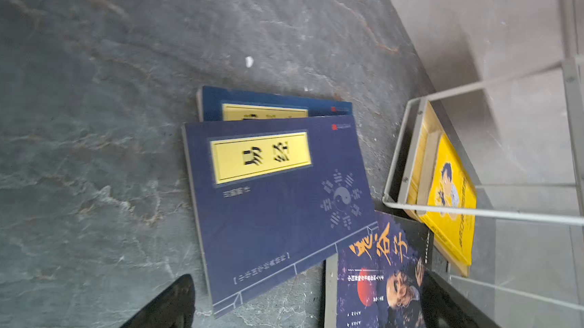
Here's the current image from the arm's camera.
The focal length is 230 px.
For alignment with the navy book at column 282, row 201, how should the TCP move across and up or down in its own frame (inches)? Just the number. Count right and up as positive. (-0.9, -1.4)
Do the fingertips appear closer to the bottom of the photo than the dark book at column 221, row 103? yes
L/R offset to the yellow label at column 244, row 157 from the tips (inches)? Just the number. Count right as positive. -2.1
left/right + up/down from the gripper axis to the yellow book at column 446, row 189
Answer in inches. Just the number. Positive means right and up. (9.1, -4.9)
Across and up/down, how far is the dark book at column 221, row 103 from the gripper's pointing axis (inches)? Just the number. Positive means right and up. (-2.7, 1.7)
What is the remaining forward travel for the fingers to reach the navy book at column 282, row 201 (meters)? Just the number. 0.104
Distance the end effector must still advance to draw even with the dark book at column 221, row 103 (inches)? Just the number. 4.7
